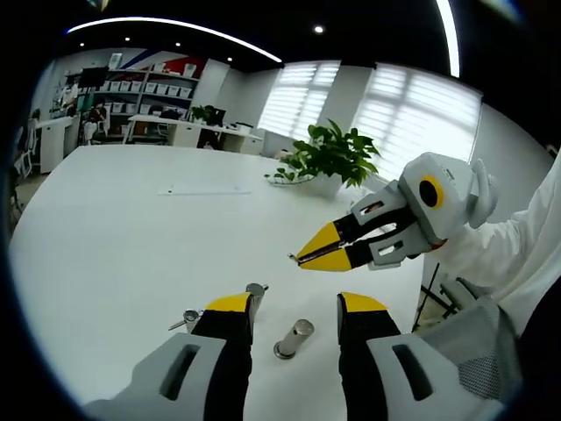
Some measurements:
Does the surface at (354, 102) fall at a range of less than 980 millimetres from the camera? no
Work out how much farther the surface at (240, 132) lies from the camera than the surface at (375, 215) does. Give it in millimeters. 2774 millimetres
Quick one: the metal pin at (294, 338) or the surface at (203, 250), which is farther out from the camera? the surface at (203, 250)
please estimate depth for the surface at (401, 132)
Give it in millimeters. 2018 millimetres
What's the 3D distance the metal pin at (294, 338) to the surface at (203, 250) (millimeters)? 209 millimetres
